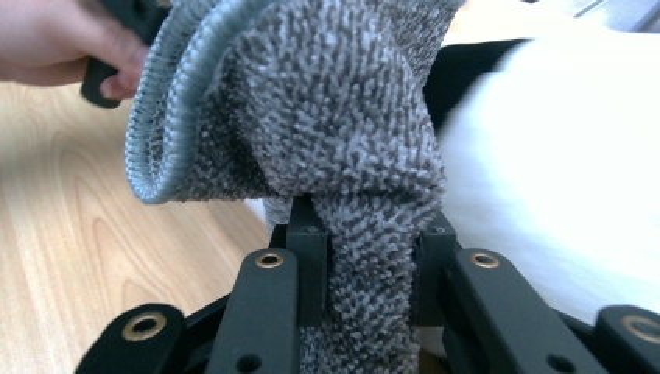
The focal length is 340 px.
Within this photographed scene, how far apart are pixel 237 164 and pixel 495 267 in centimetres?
6.6

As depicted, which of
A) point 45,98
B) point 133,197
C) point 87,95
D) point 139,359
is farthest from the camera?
point 45,98

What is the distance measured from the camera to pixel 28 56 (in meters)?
0.184

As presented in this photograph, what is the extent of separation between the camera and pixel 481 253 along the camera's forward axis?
74 millimetres

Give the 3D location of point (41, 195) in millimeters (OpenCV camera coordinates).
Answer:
(-210, 7, 245)

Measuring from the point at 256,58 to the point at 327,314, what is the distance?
0.197ft

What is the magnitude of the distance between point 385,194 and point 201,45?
5.0 cm

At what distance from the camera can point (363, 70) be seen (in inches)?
2.66

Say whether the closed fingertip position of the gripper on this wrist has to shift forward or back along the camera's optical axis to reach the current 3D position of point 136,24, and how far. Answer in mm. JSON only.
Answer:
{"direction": "forward", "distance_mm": 33}

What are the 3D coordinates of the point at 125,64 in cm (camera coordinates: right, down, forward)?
(-10.6, -6.3, 17.4)

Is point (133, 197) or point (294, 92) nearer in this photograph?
point (294, 92)

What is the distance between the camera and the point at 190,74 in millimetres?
73

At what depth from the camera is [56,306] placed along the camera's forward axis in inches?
7.54

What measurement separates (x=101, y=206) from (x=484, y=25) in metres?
0.390

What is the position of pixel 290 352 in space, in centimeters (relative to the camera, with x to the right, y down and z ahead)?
(-0.6, 2.4, 4.9)

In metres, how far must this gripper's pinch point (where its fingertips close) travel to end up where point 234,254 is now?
0.119

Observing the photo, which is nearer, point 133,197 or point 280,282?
point 280,282

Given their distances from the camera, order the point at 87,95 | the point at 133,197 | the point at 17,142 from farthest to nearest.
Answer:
1. the point at 17,142
2. the point at 133,197
3. the point at 87,95

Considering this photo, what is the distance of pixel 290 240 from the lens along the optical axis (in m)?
0.075

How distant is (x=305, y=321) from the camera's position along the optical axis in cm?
7.7

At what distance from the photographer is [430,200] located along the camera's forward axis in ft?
0.244

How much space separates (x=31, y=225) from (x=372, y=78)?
270 mm

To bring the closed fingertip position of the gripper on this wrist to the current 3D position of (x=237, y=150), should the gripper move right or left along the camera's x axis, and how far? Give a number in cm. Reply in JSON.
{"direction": "left", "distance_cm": 3.3}

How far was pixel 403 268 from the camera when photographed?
0.246 feet

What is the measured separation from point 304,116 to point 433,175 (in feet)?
0.100

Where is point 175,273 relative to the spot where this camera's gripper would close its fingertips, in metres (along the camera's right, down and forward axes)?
(-0.100, 0.045, 0.087)

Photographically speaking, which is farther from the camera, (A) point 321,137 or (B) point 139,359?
(A) point 321,137
